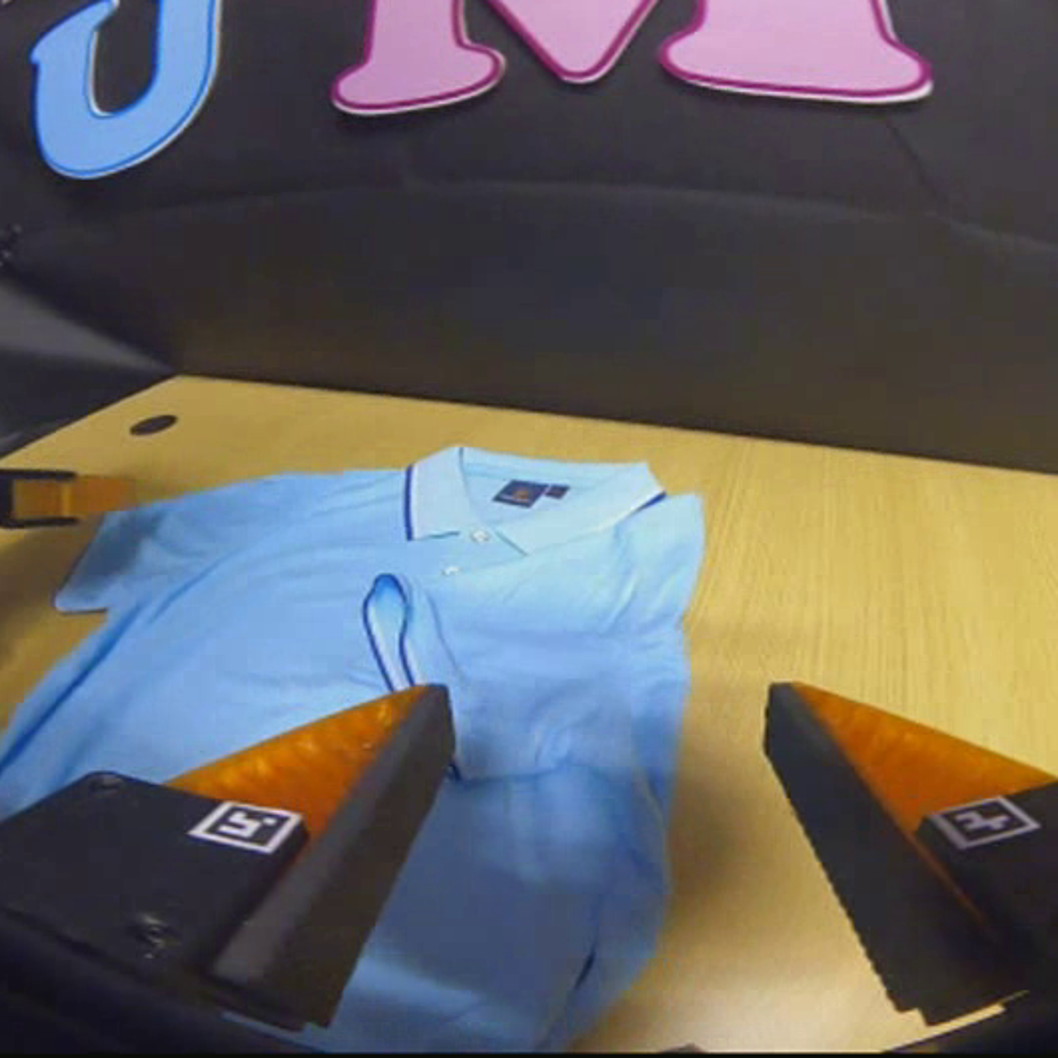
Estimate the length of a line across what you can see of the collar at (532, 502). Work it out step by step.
Actual size ~ 15.5 cm
Edge pixels: (406, 491), (632, 512)
Size in the image = sqrt((632 - 406)**2 + (512 - 491)**2) = 227 px
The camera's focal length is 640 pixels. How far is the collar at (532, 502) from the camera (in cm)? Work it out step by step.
Depth = focal length * actual size / size in the image = 640 * 15.5 / 227 = 43.7 cm
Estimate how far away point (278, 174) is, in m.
0.433
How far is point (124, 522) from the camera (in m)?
0.379
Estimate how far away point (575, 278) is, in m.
0.448
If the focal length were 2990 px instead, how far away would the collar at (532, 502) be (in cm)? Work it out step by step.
Depth = focal length * actual size / size in the image = 2990 * 15.5 / 227 = 204.2 cm
